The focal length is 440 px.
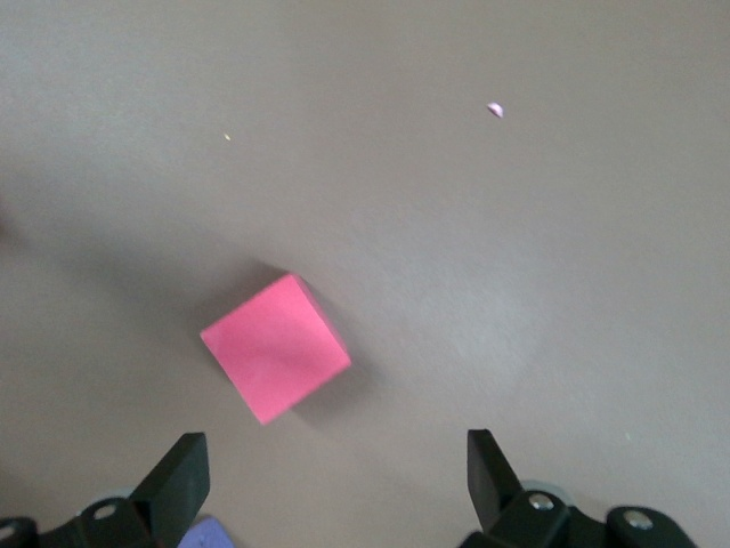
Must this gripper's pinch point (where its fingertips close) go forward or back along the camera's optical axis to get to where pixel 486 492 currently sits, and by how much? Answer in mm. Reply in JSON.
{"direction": "back", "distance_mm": 39}

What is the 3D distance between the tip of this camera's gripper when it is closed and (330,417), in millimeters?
142

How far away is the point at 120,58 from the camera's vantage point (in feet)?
0.935

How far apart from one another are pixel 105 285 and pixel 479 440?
0.840 feet

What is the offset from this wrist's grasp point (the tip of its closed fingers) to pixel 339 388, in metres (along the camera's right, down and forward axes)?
(-0.009, 0.017, 0.137)

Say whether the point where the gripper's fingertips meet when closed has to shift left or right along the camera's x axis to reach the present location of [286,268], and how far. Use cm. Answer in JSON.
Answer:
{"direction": "left", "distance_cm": 4.4}

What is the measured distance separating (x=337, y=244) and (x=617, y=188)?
0.210 metres

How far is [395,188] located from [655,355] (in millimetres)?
229

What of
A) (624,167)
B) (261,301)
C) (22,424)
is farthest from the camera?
(624,167)

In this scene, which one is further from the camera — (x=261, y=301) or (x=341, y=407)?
(x=341, y=407)

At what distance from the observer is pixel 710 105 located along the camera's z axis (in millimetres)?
328

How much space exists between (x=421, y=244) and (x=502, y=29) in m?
0.165

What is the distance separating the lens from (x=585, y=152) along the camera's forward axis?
1.045 feet

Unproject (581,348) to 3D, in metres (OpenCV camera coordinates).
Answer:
(0.155, 0.053, 0.319)

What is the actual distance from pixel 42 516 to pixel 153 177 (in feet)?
0.751

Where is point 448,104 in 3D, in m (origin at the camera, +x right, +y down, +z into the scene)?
(0.057, -0.120, 0.308)

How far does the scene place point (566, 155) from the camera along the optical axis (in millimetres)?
317

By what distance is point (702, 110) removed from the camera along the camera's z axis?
0.328 meters

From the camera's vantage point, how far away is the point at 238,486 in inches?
11.57

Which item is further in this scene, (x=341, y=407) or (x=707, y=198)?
(x=707, y=198)

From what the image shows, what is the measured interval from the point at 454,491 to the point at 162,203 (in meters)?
0.280

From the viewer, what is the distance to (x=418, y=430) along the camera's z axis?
307 millimetres

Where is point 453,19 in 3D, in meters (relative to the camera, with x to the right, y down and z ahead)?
(0.060, -0.180, 0.308)

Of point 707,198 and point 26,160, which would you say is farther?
point 707,198

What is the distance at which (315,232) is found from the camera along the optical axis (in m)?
0.299

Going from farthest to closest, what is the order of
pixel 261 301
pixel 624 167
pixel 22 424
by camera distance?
pixel 624 167 → pixel 22 424 → pixel 261 301

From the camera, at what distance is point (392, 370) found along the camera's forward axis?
305 millimetres
